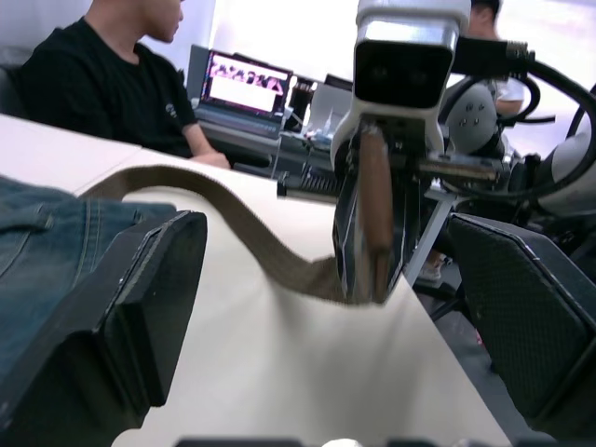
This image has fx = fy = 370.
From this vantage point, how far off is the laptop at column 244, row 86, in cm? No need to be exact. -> ~140 centimetres
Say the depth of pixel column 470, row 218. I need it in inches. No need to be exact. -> ~4 inches
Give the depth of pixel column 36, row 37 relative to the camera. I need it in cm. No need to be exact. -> ~86 centimetres
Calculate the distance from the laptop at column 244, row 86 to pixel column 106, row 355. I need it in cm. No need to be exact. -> ~146 centimetres
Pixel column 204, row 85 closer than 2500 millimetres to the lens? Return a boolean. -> true
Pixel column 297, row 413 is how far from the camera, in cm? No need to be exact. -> ~22 centimetres
